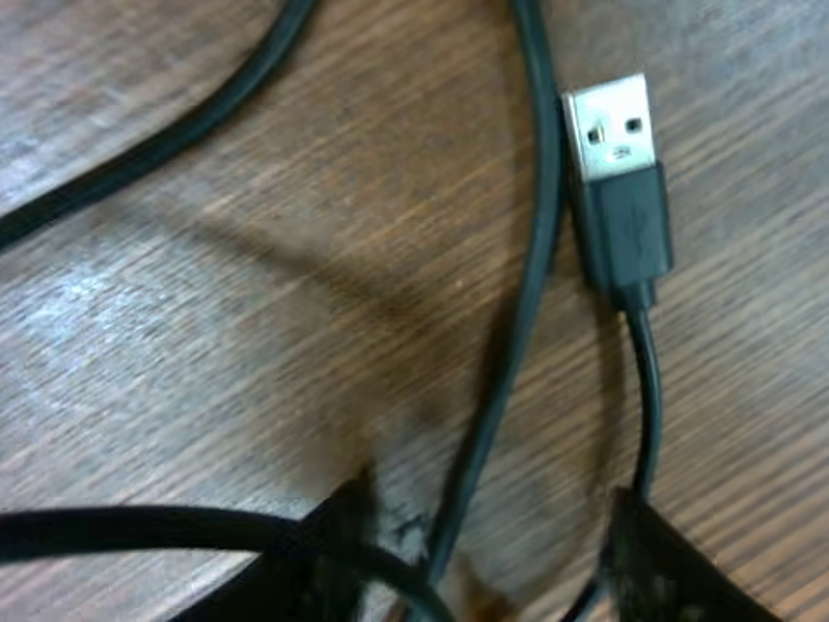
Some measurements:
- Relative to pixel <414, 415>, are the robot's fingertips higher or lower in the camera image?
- Lower
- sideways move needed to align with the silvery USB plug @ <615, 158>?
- Right 1.9 cm
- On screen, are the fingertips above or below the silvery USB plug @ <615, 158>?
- Below
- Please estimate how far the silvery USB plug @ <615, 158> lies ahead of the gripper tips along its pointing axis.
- 1.5 cm
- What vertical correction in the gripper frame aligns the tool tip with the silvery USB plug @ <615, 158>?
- Up 5.6 cm
